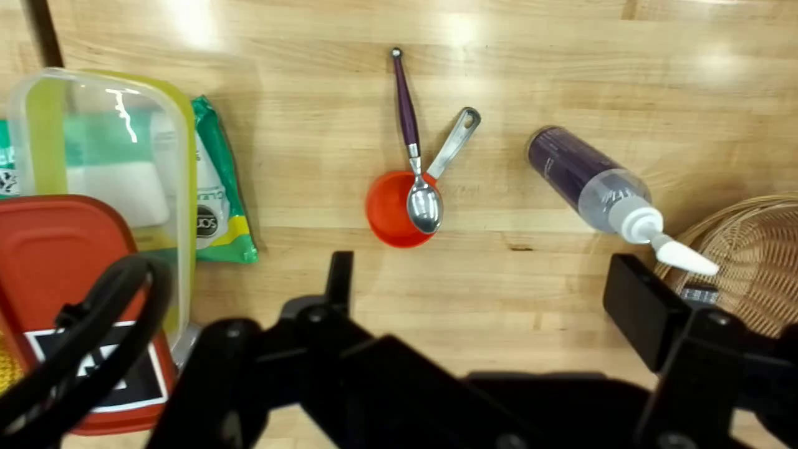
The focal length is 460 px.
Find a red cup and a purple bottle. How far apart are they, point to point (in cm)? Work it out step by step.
Red cup: pixel (391, 226), depth: about 44.8 cm
Purple bottle: pixel (588, 178), depth: about 34.4 cm
Gap across the image: about 15.4 cm
Depth gap = 44.8 - 34.4 = 10.4 cm
Total distance = sqrt(gap across the image^2 + depth gap^2) = sqrt(15.4^2 + 10.4^2) = 18.6 cm
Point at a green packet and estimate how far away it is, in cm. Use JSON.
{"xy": [225, 245], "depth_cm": 44.9}
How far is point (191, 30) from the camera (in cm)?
40.1
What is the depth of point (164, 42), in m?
0.403
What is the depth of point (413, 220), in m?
0.428
